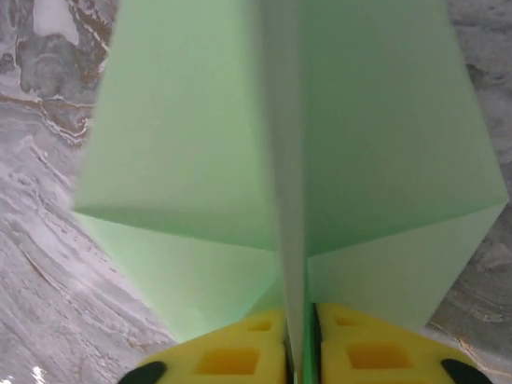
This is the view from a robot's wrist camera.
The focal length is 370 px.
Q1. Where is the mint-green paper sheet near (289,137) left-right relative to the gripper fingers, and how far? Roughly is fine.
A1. Left 4 mm.

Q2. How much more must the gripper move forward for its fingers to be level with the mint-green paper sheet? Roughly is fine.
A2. Approx. 17 mm.

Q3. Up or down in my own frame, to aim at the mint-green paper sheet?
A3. Up.

